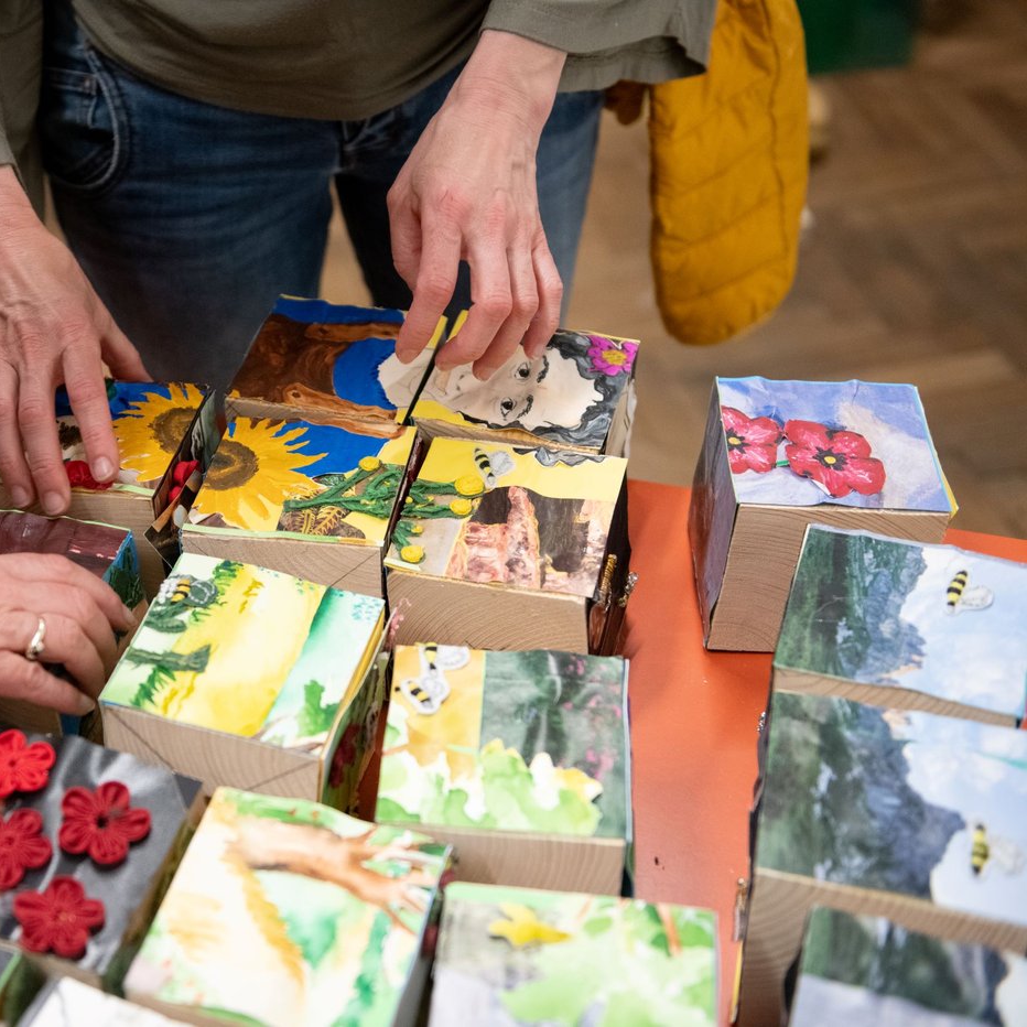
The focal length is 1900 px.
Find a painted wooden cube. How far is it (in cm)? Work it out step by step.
Position in the image: (290, 918)
Edge pixels: (139, 952), (438, 893)
Span in pixels = √((438 - 139)² + (952 - 893)²) = 305 px
Physical span ≈ 10.9 cm
Distance from the camera = focal length · physical span / span in pixels = 1900 · 10.9 / 305 = 67.9 cm
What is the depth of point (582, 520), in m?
0.820
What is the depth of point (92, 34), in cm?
98.4
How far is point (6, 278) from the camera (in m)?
0.901
